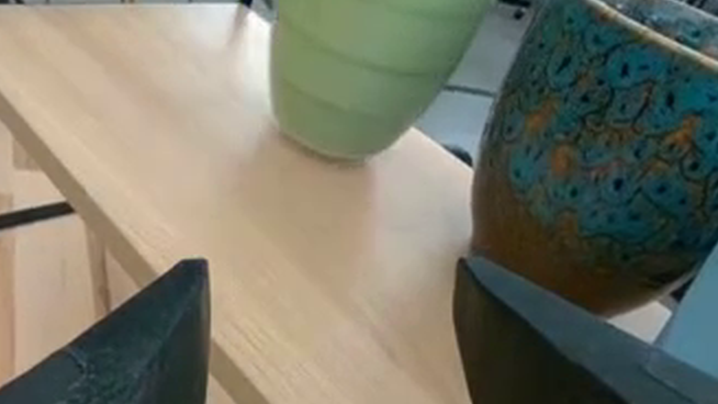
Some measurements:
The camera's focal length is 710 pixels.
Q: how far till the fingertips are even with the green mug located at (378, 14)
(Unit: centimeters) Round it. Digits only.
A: 17
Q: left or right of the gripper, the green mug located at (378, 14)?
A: right
